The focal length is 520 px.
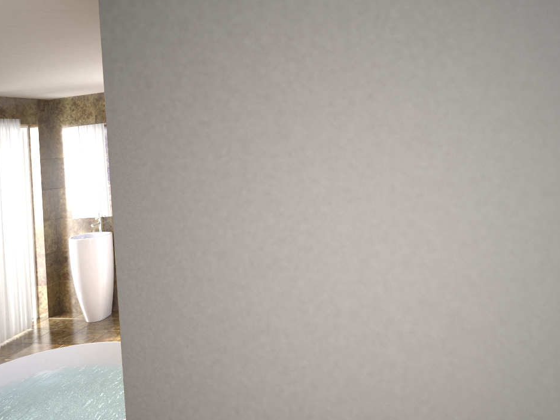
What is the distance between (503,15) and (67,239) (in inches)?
233

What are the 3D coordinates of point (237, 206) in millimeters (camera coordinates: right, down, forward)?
(-122, -11, 1528)

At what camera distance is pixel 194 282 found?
1.60 metres

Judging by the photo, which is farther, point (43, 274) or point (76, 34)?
point (43, 274)

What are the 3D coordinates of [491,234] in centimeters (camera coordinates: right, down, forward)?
(53, 6, 136)

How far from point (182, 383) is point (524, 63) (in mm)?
1302

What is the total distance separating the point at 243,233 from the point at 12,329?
5.01 metres

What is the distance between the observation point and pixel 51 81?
4.64m

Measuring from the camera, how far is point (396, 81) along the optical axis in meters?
1.35

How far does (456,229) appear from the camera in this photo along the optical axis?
138 cm

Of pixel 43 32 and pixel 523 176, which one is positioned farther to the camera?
pixel 43 32

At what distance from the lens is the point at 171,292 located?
1.63 meters

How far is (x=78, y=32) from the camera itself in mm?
2859

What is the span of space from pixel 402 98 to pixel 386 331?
615 mm

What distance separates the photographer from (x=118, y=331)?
5562 mm

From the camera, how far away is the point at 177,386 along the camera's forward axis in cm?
166

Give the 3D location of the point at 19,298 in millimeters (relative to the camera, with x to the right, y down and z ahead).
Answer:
(-2738, 900, 5730)

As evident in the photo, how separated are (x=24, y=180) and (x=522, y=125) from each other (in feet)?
19.5

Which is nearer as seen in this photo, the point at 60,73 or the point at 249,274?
the point at 249,274

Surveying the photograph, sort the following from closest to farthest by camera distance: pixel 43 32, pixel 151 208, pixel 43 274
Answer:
pixel 151 208, pixel 43 32, pixel 43 274

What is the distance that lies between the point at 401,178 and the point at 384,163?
58 millimetres

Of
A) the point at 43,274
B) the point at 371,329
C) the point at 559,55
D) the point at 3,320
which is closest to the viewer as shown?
the point at 559,55

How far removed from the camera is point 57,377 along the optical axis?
172 inches
